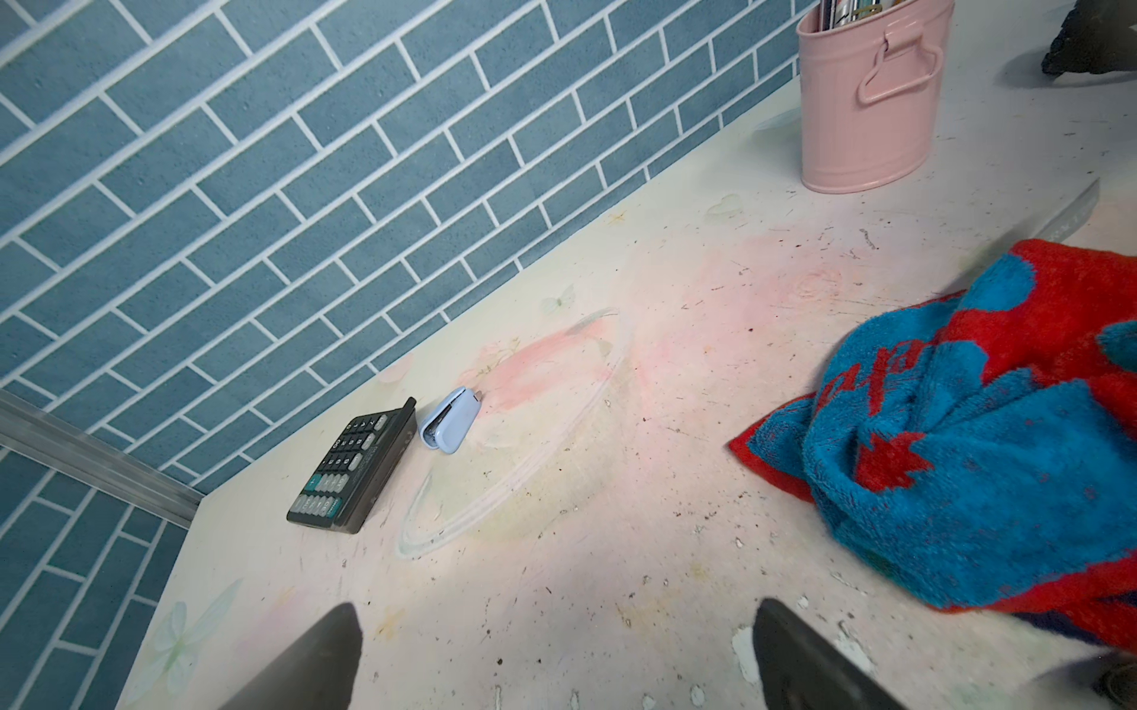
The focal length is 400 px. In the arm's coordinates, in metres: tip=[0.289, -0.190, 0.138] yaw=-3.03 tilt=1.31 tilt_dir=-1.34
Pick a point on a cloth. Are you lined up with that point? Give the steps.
Cloth: pixel (957, 449)
Where the gripper would land if lowered straight down: (672, 708)
Error right in the image ≈ 0.130 m
Error up in the image ≈ 0.057 m
Image right, in the arm's axes = (cos(yaw), sin(yaw)) = (cos(-3.03), sin(-3.03)) = (-0.994, -0.111)
Image up, in the arm's axes = (-sin(yaw), cos(yaw)) = (0.111, -0.994)
Move = error right * image right + error up * image up = 0.130 * (-0.994, -0.111) + 0.057 * (0.111, -0.994) = (-0.123, -0.071) m
Goal = tip + move = (0.289, -0.190) + (-0.123, -0.071) = (0.166, -0.261) m
Distance to move = sqrt((-0.123)^2 + (-0.071)^2) = 0.142 m
Lined up (within 0.02 m)? 0.142 >= 0.02, so no
